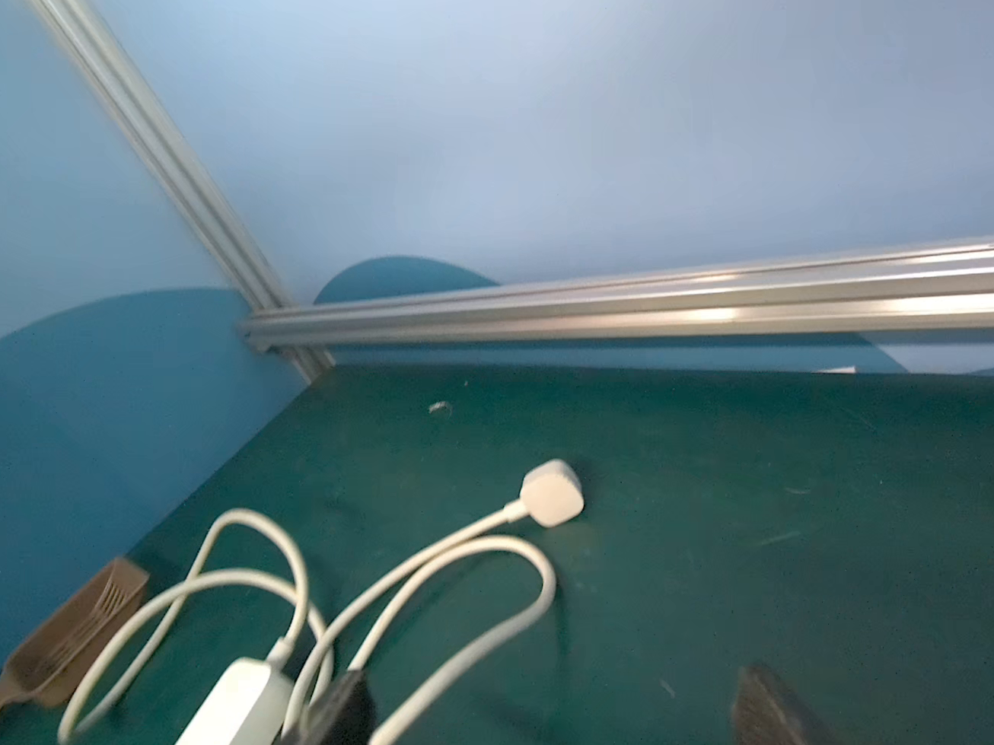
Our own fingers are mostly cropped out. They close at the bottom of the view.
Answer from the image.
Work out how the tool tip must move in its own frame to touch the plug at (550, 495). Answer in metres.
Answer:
Right 0.003 m, down 0.098 m, forward 0.208 m
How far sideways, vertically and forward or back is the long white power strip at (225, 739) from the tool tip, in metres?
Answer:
Left 0.173 m, down 0.181 m, forward 0.111 m
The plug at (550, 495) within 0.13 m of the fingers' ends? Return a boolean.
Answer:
False
